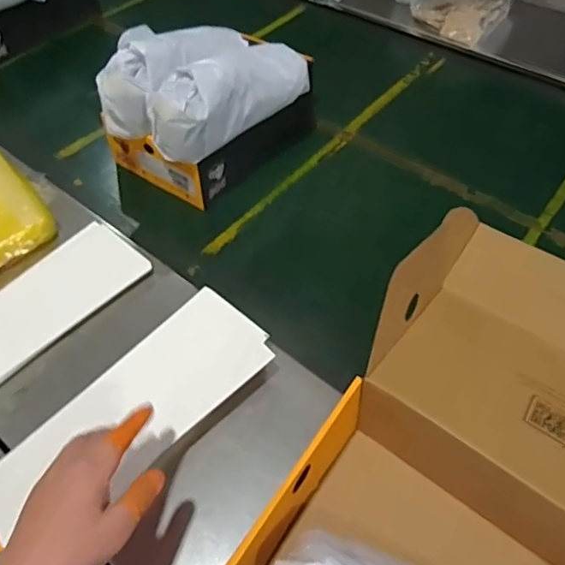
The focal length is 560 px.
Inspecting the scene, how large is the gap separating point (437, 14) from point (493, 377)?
2.785ft

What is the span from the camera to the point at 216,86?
0.714m

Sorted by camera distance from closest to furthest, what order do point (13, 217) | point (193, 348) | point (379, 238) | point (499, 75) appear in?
point (193, 348) → point (13, 217) → point (379, 238) → point (499, 75)

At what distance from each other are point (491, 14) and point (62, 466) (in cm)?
116.6

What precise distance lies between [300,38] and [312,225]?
0.607 m

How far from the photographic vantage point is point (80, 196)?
2.945 ft

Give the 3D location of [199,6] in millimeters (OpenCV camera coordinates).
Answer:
(-209, -694, 1296)

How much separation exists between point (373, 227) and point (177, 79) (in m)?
0.388

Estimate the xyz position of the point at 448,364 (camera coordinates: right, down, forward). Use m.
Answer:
(0.188, 0.087, 0.657)

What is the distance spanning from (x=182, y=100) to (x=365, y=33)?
741 millimetres

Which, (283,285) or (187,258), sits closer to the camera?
(187,258)

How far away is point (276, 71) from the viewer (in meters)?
0.799

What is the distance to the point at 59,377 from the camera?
0.679 m

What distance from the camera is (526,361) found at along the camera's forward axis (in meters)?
0.640

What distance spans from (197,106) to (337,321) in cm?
39.8

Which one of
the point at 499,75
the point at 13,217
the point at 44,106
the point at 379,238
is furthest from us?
the point at 499,75

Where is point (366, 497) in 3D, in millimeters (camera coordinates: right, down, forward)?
(88, 218, 625)

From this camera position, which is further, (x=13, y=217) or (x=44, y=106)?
(x=44, y=106)

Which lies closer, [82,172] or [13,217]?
[13,217]

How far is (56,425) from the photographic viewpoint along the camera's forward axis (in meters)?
0.601

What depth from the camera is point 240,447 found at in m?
0.653

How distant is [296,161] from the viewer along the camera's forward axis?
971mm

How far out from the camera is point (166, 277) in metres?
0.752
